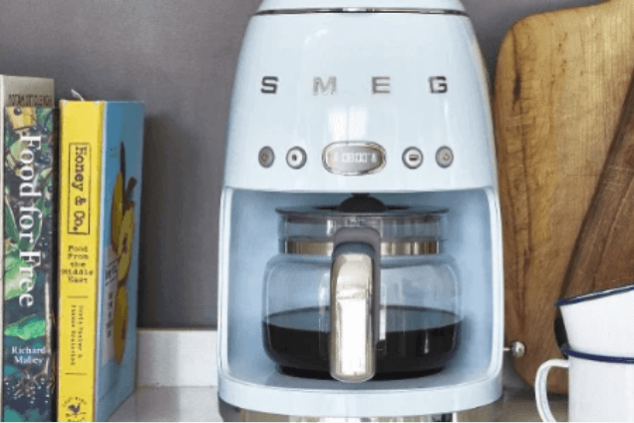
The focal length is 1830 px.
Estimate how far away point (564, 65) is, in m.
1.657
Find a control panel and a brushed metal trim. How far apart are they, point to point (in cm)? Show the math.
Control panel: at (356, 158), depth ≈ 142.4 cm
Brushed metal trim: at (361, 11), depth ≈ 144.4 cm
Offset across the image ≈ 11.6 cm
Depth offset = 144.4 − 142.4 = 2.0 cm
Total distance = √(offset across the image² + depth offset²) = √(11.6² + 2.0²) = 11.8 cm
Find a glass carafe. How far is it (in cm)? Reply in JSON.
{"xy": [361, 293], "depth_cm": 139.7}
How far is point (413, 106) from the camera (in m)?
1.434
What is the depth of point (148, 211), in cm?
173.3
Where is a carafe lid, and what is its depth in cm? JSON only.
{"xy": [363, 214], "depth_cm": 148.3}
